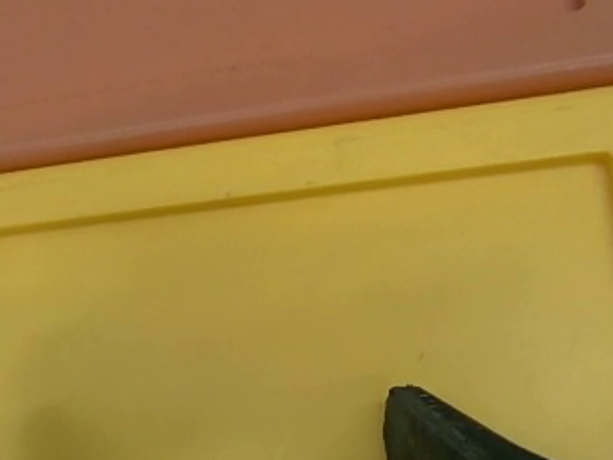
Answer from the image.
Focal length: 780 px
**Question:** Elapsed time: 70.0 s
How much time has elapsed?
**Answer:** 70.0 s

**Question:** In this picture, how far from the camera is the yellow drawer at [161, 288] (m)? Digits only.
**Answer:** 0.169

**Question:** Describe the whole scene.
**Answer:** A yellow panel with a recessed center fills most of the view, and a reddish-orange surface runs along the top. A dark, narrow object, likely part of the gripper, reaches in from the bottom right. The image is close up and slightly blurry.

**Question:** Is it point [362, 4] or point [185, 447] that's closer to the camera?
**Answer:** point [185, 447]

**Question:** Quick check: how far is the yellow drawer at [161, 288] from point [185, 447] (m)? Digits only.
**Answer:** 0.035

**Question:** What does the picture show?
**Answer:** It shows a close-up of a yellow panel with a raised border below a reddish-orange surface, with a dark object at the bottom edge.

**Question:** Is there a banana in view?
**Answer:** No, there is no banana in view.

